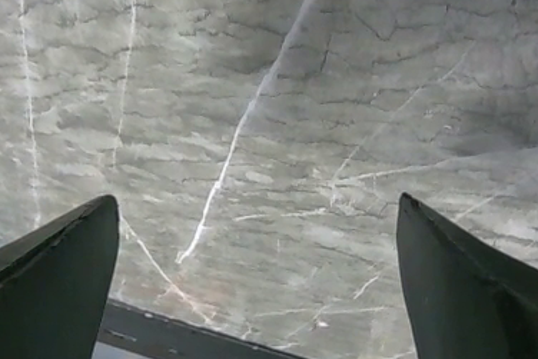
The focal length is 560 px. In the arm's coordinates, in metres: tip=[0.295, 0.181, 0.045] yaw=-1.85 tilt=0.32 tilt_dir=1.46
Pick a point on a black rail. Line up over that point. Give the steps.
Black rail: at (233, 349)
Where the gripper would land: (291, 120)
Offset right in the image ≈ -0.036 m
Offset up in the image ≈ -0.268 m
Image right, in the arm's axes = (cos(yaw), sin(yaw)) = (cos(-1.85), sin(-1.85)) = (-0.276, -0.961)
Image up, in the arm's axes = (-sin(yaw), cos(yaw)) = (0.961, -0.276)
Move = offset right × image right + offset up × image up = -0.036 × (-0.276, -0.961) + (-0.268) × (0.961, -0.276) = (-0.248, 0.109) m
Goal = tip + move = (0.295, 0.181) + (-0.248, 0.109) = (0.047, 0.290) m
Distance to move = √((-0.248)² + 0.109²) = 0.271 m
Lined up before moving (within 0.02 m)? 0.271 ≥ 0.02, so no
